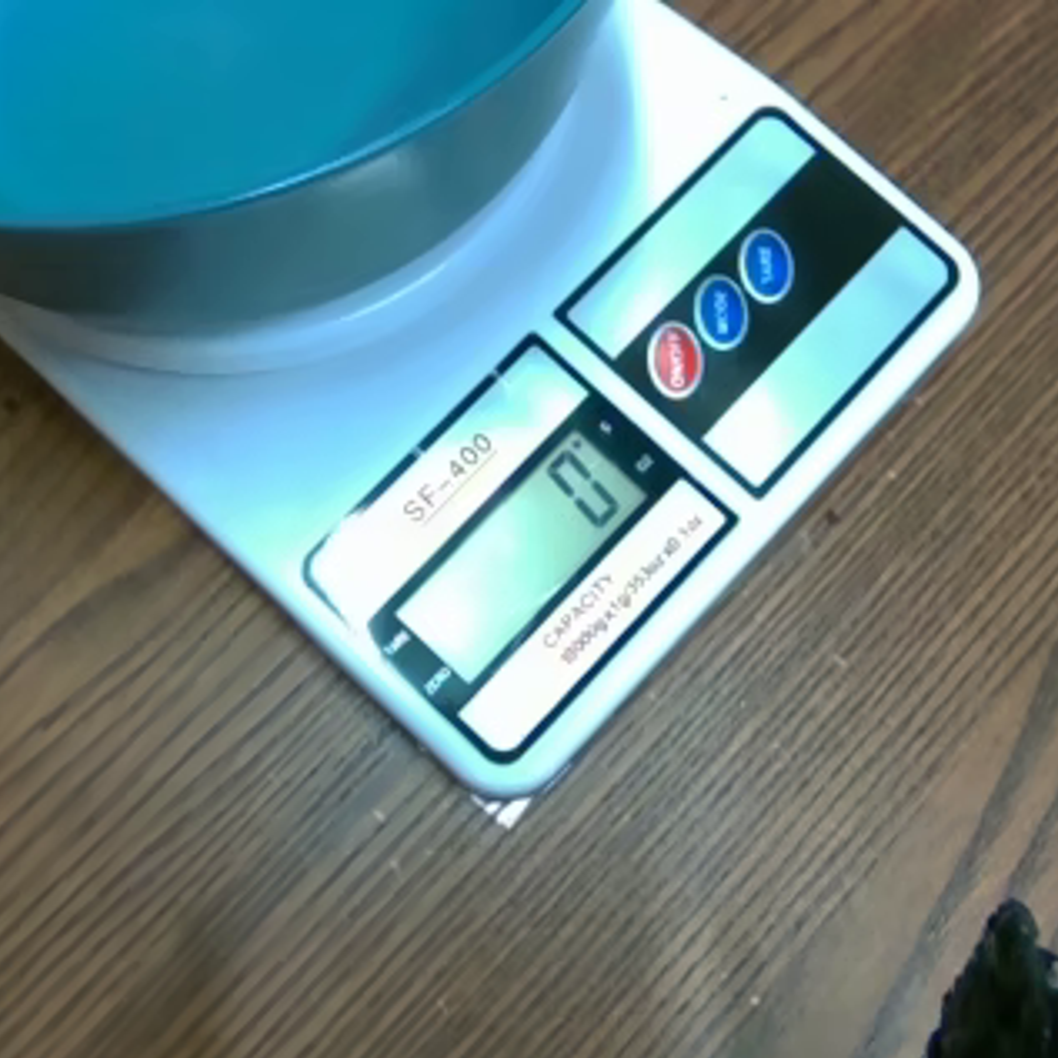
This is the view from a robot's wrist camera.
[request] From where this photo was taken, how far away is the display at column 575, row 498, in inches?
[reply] 8.3 in.
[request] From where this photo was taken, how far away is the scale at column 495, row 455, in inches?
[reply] 8.4 in.
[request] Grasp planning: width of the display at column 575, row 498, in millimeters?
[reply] Something like 20 mm.
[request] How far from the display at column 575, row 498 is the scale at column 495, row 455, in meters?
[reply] approx 0.018 m
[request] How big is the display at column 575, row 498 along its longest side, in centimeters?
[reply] Maybe 5.0 cm.
